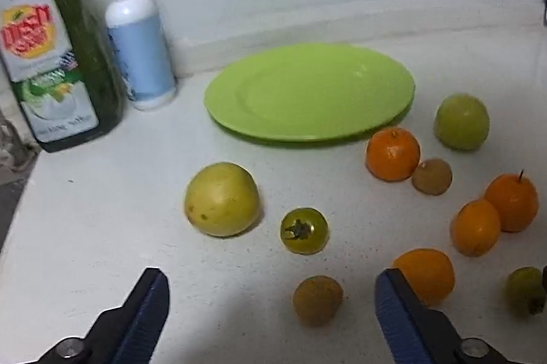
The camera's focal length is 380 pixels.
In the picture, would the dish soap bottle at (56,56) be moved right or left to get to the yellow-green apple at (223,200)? right
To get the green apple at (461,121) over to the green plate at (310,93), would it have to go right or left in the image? left
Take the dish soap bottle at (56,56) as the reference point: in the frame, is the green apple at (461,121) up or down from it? down
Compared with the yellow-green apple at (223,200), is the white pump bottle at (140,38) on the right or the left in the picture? left
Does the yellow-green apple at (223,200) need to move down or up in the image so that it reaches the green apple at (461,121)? up
